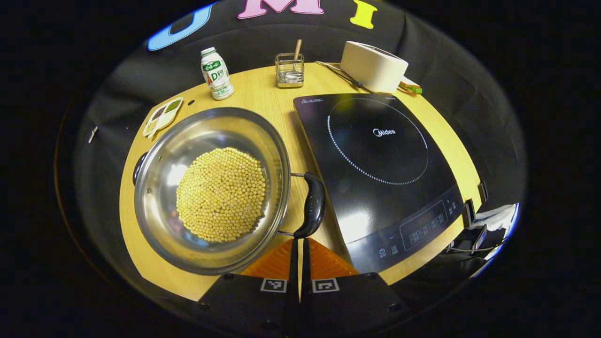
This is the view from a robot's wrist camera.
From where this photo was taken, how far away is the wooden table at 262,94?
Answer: around 35.0 cm
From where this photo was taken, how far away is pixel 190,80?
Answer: around 39.8 cm
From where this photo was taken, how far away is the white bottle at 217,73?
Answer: around 25.6 cm
